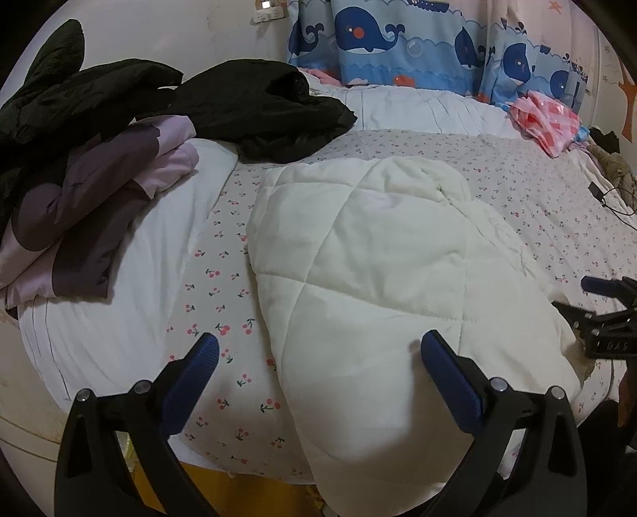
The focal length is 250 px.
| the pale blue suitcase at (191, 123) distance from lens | pale blue suitcase not visible |
| camera-to-black garment at (259, 107) distance | 41.2 centimetres |
